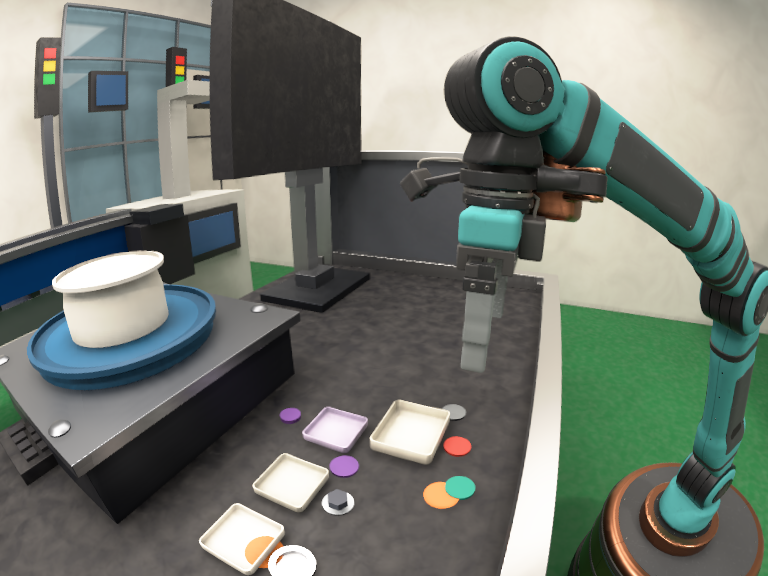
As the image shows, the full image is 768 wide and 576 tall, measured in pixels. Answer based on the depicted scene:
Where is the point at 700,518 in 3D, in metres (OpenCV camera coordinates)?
(0.816, 0.595, 0.656)

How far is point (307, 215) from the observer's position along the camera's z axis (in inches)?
55.55

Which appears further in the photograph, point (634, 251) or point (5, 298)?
point (634, 251)

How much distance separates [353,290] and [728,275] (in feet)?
4.078

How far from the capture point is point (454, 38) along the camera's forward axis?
10.078 ft

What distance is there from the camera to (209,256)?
7.884 feet

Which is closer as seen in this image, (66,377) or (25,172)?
(66,377)

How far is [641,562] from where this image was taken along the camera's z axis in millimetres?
688

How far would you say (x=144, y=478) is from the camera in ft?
1.719

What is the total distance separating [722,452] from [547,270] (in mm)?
3021

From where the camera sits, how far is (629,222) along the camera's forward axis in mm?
3004

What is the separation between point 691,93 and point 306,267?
3.492 m

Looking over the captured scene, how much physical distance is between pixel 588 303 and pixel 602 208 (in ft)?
2.974

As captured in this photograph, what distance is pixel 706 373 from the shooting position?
217.7cm

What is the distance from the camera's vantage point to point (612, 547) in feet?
2.523

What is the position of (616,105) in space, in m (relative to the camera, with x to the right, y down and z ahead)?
(2.001, -1.571, 2.725)

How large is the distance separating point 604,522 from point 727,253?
0.882 m

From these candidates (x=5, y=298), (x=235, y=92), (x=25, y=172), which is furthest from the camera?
(x=25, y=172)

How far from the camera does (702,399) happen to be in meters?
1.912

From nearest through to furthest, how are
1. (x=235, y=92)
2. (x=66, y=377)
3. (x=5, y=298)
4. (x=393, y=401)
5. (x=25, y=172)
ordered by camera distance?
(x=66, y=377), (x=393, y=401), (x=235, y=92), (x=5, y=298), (x=25, y=172)

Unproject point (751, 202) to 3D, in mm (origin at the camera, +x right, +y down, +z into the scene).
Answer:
(3344, -778, 2410)

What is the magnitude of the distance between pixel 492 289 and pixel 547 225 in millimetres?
3394

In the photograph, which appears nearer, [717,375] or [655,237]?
[717,375]
